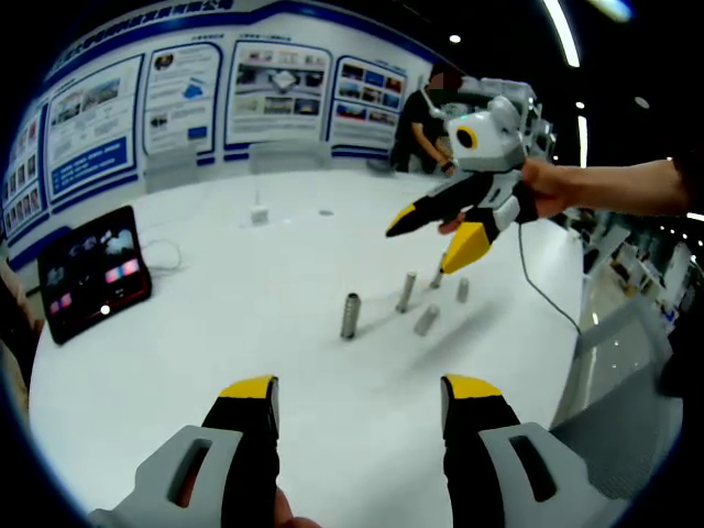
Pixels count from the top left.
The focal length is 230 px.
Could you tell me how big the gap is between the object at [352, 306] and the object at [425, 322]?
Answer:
approx. 2.9 in
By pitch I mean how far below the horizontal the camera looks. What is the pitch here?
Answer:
approx. 32°
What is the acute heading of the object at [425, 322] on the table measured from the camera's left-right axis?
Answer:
approx. 50°
